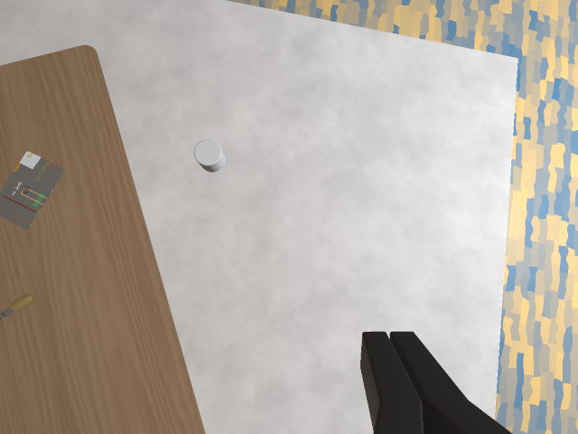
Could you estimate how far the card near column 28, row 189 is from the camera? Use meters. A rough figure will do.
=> About 0.35 m from the camera.
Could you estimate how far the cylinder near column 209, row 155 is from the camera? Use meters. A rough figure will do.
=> About 0.34 m from the camera.
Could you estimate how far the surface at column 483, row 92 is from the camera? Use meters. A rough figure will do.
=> About 0.41 m from the camera.
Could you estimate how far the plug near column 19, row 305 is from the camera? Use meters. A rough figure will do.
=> About 0.32 m from the camera.
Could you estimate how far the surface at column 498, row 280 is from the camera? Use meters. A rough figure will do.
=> About 0.37 m from the camera.
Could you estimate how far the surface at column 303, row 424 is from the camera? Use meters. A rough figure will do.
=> About 0.34 m from the camera.
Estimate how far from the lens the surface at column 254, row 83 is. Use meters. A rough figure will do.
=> I'd say 0.39 m.
